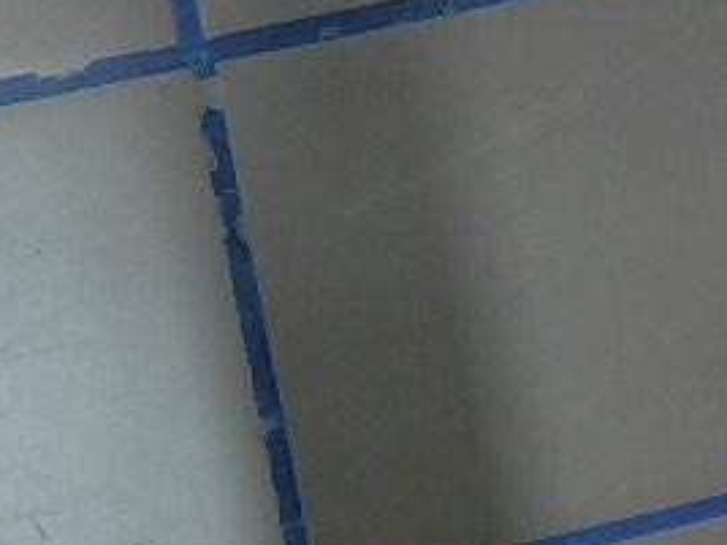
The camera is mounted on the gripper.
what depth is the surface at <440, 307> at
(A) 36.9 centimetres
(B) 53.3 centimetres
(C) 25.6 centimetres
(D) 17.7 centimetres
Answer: (B)
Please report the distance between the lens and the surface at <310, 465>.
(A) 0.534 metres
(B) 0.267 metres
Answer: (A)
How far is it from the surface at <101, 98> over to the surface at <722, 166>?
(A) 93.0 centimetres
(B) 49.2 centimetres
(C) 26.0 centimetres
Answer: (C)
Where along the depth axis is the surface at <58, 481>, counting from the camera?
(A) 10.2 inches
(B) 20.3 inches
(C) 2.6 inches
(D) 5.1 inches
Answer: (B)
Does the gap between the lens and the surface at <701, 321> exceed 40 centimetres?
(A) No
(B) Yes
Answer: (B)
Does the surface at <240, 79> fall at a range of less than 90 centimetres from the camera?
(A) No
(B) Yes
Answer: (B)
